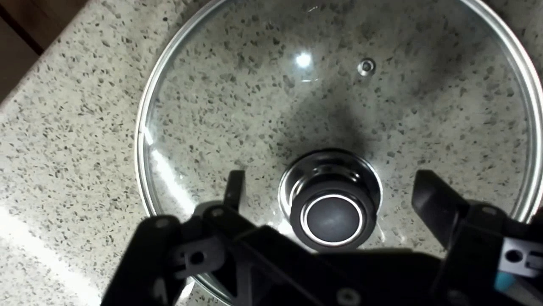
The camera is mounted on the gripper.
- The spot at (x=133, y=218) to the knob near (x=333, y=219), how far, in inches? No need to be exact.
- 6 in.
- So how far is the spot at (x=525, y=273) from the spot at (x=325, y=134), in inches? No need to be exact.
- 5 in.
- Measure the straight-line distance from the counter near (x=76, y=148) to the spot at (x=337, y=64). Report lengths in inches. No need to be exact.
- 8 in.
